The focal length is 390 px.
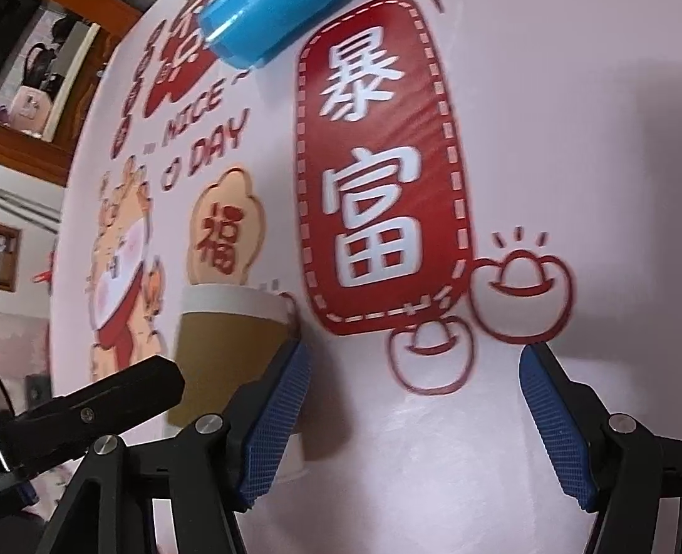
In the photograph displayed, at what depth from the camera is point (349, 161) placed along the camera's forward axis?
198 mm

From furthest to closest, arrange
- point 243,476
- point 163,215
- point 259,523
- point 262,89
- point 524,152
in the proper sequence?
point 163,215 > point 262,89 > point 259,523 > point 524,152 > point 243,476

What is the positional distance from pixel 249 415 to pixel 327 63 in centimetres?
22.0

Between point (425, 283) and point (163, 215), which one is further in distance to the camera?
point (163, 215)

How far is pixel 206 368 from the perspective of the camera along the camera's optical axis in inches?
6.15

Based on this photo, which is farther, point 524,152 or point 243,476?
point 524,152

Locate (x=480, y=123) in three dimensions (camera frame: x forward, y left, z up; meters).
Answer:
(0.159, -0.062, 0.071)

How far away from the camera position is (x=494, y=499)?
0.13 meters

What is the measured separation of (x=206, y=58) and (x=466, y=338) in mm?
365

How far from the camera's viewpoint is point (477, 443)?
5.55 inches

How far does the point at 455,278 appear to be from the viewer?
0.16 meters

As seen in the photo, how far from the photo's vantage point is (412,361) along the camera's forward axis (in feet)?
0.53

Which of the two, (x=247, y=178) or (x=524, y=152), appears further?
(x=247, y=178)

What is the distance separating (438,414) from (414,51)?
189mm

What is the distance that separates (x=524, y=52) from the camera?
0.15 m

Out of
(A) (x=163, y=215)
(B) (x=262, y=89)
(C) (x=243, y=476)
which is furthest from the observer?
(A) (x=163, y=215)

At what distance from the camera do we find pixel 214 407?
0.493 feet

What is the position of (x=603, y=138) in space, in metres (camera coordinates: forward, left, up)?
(0.125, -0.107, 0.058)

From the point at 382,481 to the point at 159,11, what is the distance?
0.79m

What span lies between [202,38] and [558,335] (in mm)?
447

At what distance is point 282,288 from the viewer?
213mm

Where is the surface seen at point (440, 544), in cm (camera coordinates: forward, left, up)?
(14.2, -3.9, -12.5)

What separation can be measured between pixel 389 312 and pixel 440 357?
31 millimetres
